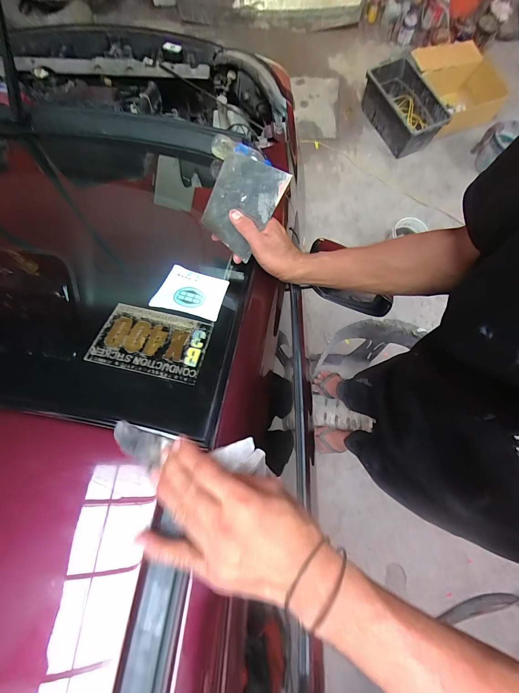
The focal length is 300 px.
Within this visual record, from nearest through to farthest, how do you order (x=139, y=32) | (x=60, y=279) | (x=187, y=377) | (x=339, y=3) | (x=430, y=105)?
(x=187, y=377), (x=60, y=279), (x=139, y=32), (x=339, y=3), (x=430, y=105)

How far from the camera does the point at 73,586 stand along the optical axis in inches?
22.85

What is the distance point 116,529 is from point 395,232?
1.745 meters

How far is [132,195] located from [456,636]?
929 mm

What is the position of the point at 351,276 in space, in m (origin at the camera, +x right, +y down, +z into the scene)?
(0.137, -0.104, 0.448)

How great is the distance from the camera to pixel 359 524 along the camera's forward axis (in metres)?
1.691

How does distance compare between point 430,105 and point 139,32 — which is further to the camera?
point 430,105

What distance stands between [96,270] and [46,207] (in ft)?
0.952

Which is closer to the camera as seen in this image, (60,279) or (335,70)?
(60,279)

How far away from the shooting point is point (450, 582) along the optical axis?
4.858 feet

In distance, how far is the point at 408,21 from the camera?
138.0cm

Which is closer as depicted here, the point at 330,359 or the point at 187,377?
the point at 187,377

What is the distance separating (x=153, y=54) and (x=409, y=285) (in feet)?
4.048

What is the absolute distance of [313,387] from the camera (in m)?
1.291

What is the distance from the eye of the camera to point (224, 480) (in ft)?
0.846

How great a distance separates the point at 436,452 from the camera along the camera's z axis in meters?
0.338

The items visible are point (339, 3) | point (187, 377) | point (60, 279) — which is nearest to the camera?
point (187, 377)

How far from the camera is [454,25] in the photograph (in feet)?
4.474

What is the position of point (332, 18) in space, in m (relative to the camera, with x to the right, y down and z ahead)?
(0.319, -1.429, 1.310)

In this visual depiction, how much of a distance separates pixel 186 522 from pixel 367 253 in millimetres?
395

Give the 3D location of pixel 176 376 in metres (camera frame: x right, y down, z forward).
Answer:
(-0.101, 0.036, 0.365)

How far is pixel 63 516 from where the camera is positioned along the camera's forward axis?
0.277 m
